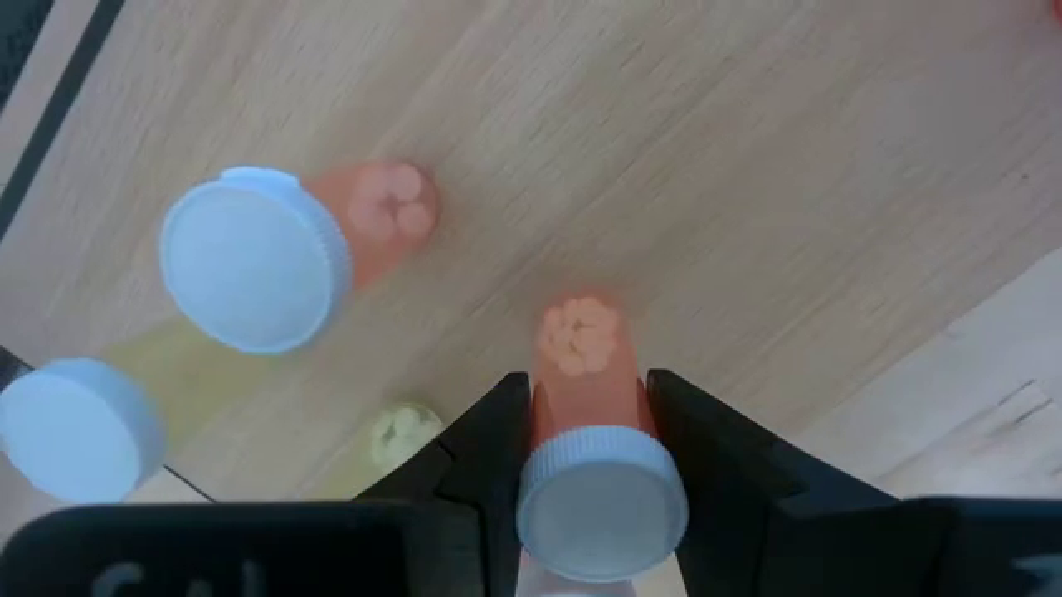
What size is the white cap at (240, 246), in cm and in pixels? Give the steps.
Real size: about 2.4 cm
Opposite edges: (189, 192), (319, 329)
Apparent size = sqrt((319 - 189)^2 + (329 - 192)^2) = 189 px
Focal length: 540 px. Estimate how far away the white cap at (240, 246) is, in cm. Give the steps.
Depth = focal length * real size / apparent size = 540 * 2.4 / 189 = 6.9 cm
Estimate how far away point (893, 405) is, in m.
0.183
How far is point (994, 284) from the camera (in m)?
0.123
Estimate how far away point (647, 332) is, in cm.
13.5
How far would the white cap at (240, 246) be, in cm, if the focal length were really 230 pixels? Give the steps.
Depth = focal length * real size / apparent size = 230 * 2.4 / 189 = 2.9 cm
